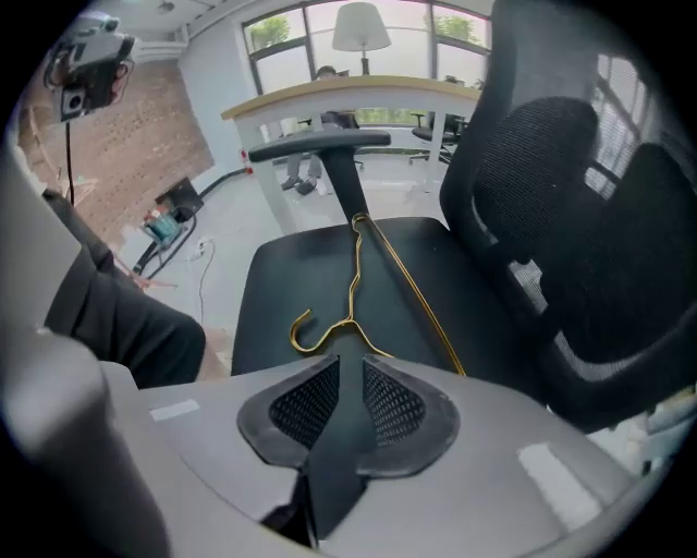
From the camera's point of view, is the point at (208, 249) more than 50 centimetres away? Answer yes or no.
Yes.
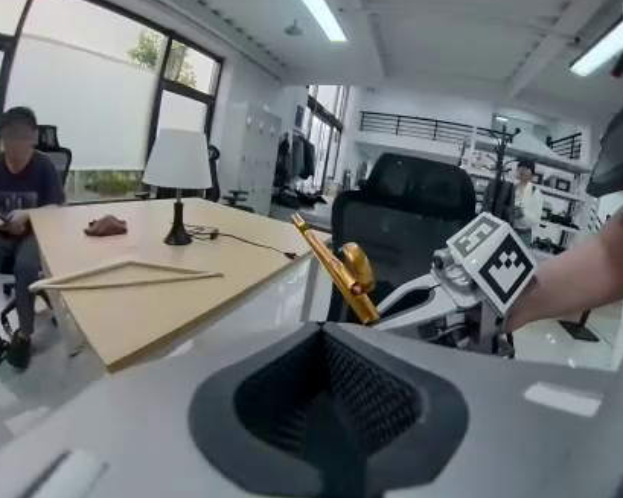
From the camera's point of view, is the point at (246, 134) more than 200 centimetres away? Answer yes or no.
Yes.
